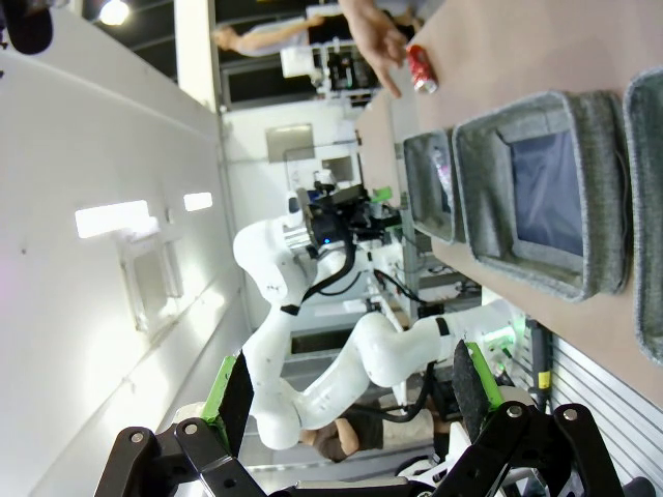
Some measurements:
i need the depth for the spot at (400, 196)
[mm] That's 1806 millimetres.
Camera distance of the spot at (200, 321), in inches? The camera is 160.8 inches from the spot at (200, 321).
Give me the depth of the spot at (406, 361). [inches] Approximately 33.6 inches.
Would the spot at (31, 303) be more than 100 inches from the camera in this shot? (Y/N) N.
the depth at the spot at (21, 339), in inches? Estimated at 56.1 inches.
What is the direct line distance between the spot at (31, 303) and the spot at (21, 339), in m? Estimated: 0.211 metres.
